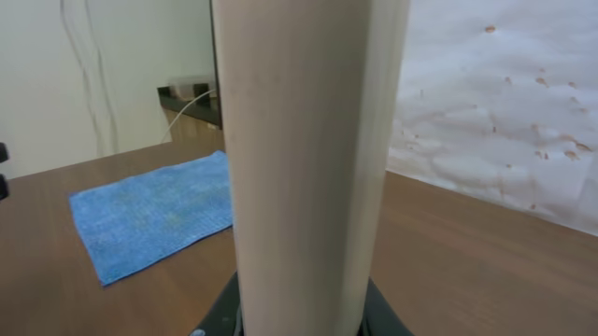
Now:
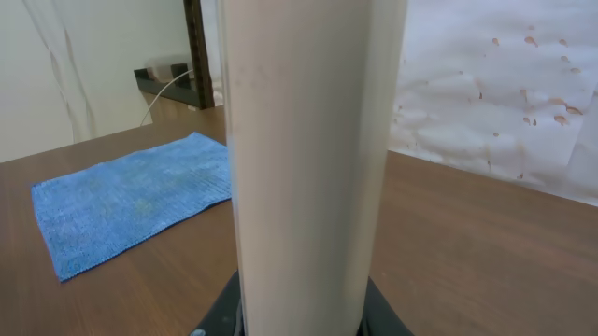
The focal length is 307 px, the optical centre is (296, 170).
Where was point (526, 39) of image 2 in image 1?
[537, 80]
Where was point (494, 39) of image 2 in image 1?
[507, 78]
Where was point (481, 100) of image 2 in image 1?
[495, 133]
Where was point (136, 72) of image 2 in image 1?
[159, 89]
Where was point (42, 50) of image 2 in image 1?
[76, 68]
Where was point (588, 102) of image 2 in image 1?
[596, 140]
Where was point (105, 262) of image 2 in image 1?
[142, 270]
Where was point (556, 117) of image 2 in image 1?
[566, 152]
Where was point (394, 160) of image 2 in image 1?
[407, 184]
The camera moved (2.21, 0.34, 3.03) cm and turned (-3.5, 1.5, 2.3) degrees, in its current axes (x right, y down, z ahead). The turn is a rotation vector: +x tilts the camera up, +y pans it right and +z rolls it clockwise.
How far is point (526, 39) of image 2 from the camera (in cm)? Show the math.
In image 1: (537, 80)
Lens distortion: small
With the camera's turn undone = (537, 80) rotated by (3.5, -1.5, -2.3) degrees = (525, 52)
Disparity in y = 52 − 39 = 13 px
Pixels from centre = 52 − 170 = -118 px
Depth = (focal length × move down − pixels from centre × move ahead) ÷ disparity = (307 × 0.34 − (-118) × 3.03) ÷ 13 = (104.38 − (-357.54)) ÷ 13 = 461.92 ÷ 13 = 35.5 cm
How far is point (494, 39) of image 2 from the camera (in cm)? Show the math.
In image 1: (507, 78)
Lens distortion: small
With the camera's turn undone = (507, 78) rotated by (3.5, -1.5, -2.3) degrees = (495, 51)
Disparity in y = 51 − 39 = 12 px
Pixels from centre = 51 − 170 = -119 px
Depth = (focal length × move down − pixels from centre × move ahead) ÷ disparity = (307 × 0.34 − (-119) × 3.03) ÷ 12 = (104.38 − (-360.57)) ÷ 12 = 464.95 ÷ 12 = 38.7 cm
